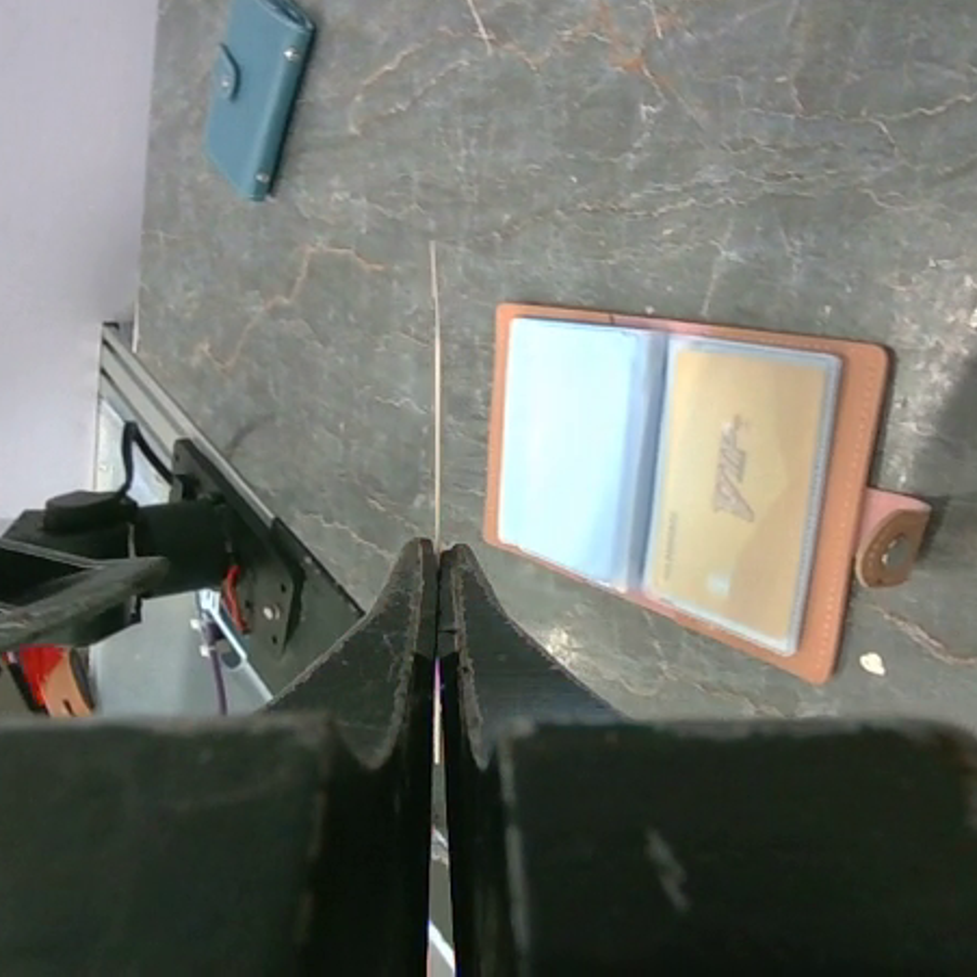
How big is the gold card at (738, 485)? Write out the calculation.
True size ~ 9.4 cm
Edge pixels: (720, 625), (757, 346)
Size in pixels = sqrt((757 - 720)**2 + (625 - 346)**2) = 281 px
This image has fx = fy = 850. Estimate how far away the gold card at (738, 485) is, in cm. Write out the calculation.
Depth = focal length * true size / size in pixels = 850 * 9.4 / 281 = 28.4 cm
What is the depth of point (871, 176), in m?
0.238
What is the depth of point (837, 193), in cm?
24.6
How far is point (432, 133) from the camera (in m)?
0.389
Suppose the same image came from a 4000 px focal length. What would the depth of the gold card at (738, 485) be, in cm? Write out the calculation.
Depth = focal length * true size / size in pixels = 4000 * 9.4 / 281 = 133.8 cm
